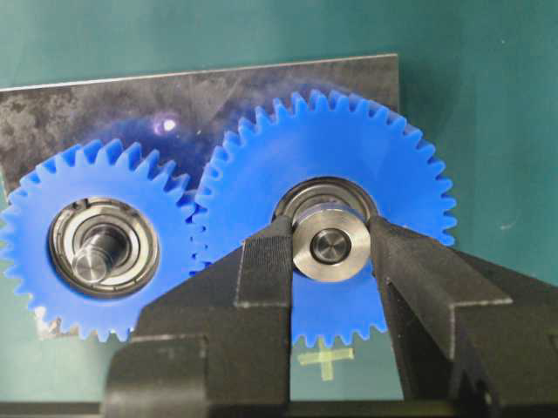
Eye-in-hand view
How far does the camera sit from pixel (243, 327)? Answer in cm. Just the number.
8.9

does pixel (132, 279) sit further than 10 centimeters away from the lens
yes

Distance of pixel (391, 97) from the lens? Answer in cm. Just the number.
21.5

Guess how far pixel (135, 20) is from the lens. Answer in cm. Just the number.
22.6

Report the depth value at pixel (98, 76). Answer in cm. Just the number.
23.1

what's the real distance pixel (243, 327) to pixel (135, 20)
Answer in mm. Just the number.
175

